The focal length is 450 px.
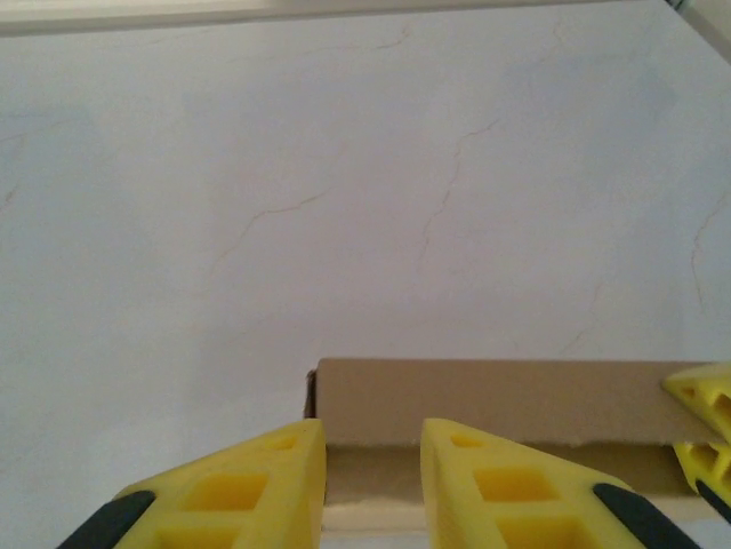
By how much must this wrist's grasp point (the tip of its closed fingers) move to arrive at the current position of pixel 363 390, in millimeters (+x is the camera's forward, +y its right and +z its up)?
(71, -2, -8)

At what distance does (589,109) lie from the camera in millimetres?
540

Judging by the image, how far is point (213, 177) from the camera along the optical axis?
1.378 feet

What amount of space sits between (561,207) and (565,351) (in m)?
0.16

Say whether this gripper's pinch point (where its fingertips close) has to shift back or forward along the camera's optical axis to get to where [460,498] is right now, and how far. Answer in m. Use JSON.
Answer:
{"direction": "back", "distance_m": 0.032}

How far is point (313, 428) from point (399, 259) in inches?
12.62

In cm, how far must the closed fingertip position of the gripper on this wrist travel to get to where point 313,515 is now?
2.0

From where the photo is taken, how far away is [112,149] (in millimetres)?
424

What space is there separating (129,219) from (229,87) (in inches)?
7.50

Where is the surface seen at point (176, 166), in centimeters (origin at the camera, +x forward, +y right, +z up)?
(42.2, -17.9, 10.1)

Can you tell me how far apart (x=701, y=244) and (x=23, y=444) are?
60.7 cm

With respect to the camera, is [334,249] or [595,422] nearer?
[595,422]

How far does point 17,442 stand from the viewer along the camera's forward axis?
293mm

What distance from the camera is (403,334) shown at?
0.36 m

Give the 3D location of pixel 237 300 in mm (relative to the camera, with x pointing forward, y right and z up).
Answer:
(362, -104, -21)

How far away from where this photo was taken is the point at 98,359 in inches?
12.82

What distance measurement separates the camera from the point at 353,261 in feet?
1.29

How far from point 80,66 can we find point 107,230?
0.22 m

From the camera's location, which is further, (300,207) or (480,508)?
(300,207)

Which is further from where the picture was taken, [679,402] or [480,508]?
[679,402]

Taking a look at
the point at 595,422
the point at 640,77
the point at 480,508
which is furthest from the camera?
the point at 640,77

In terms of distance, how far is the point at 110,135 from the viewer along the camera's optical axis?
43.2 cm

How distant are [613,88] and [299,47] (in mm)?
398

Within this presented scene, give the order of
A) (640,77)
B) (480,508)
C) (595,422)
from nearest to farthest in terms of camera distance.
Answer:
1. (480,508)
2. (595,422)
3. (640,77)

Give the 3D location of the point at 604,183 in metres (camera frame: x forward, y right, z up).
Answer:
(0.479, 0.256, 0.097)

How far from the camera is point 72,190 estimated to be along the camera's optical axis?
0.40 m

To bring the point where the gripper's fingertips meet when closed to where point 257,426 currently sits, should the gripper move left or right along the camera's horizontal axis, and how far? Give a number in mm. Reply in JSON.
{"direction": "left", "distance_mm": 78}
